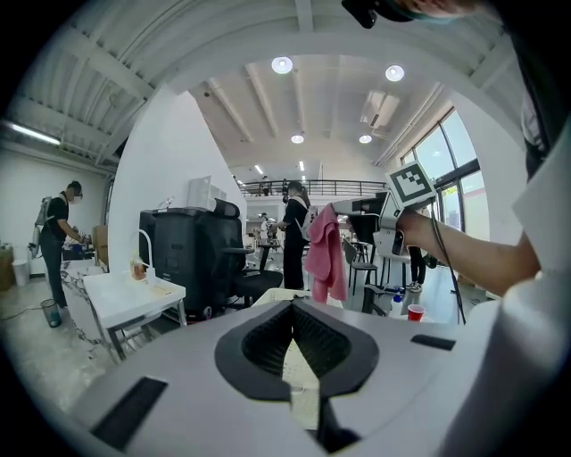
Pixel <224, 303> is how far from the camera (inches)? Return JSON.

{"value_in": 49.0}

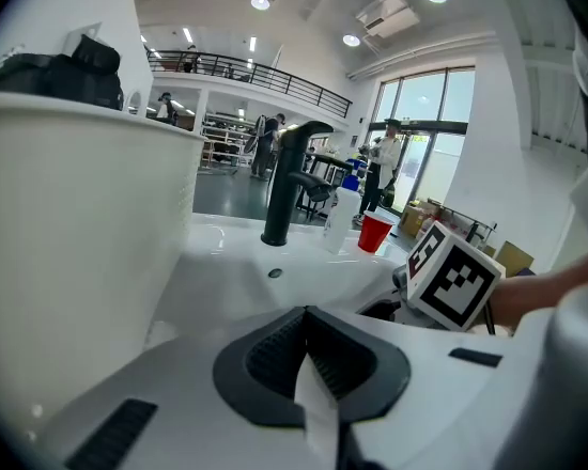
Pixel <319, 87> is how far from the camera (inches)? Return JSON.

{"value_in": 169.5}

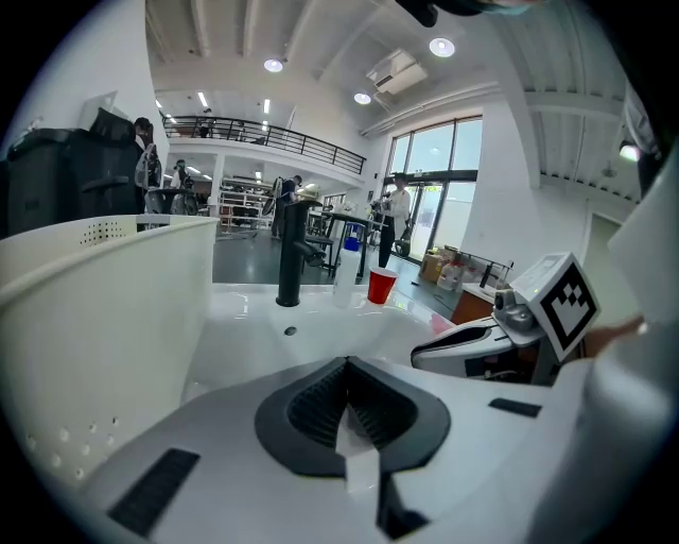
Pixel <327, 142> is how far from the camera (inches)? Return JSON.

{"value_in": 185.4}

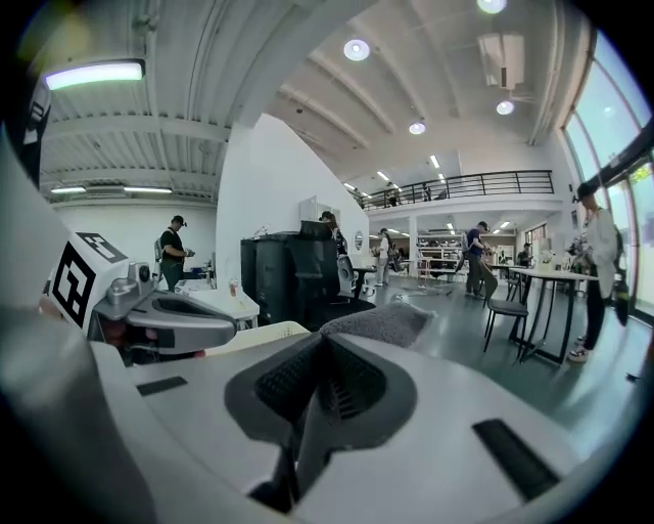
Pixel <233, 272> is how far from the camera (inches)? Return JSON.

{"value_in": 56.9}

